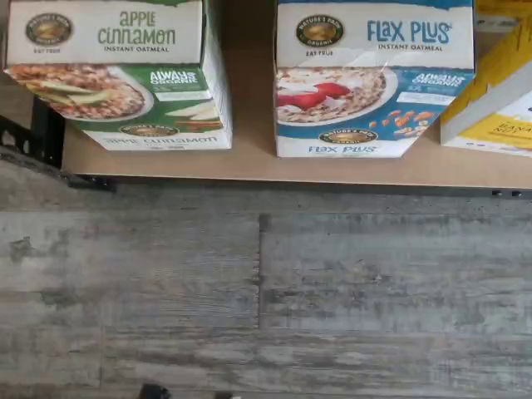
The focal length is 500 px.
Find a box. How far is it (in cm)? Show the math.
Location: (370, 71)
Opposite edges: (276, 78), (471, 78)
Apparent size = 471 - 276 = 195 px
Actual size ≈ 12.1 cm
Distance = focal length · actual size / apparent size = 500 · 12.1 / 195 = 31.0 cm
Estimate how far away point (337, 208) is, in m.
0.583
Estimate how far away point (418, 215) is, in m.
0.580
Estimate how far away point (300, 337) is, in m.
0.569
